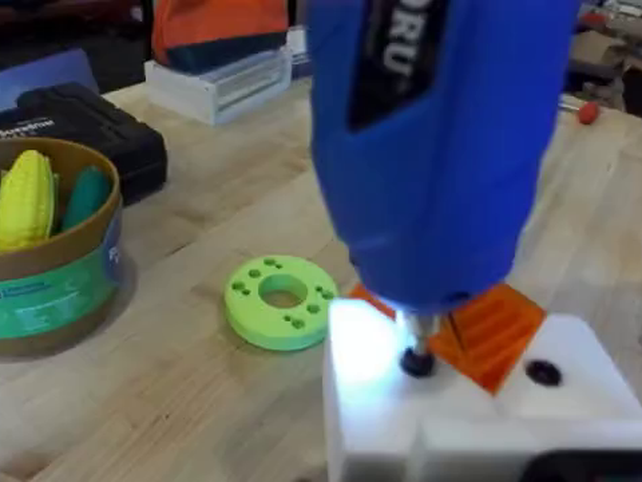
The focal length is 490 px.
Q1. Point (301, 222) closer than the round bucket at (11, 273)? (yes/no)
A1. No.

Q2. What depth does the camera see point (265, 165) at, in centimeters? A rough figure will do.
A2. 55 cm.

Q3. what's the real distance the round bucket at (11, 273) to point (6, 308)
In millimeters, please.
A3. 28 mm.

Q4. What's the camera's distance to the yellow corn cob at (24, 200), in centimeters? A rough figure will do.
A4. 30 cm.

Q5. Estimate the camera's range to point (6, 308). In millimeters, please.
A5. 280 mm.

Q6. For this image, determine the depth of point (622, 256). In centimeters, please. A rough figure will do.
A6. 50 cm.

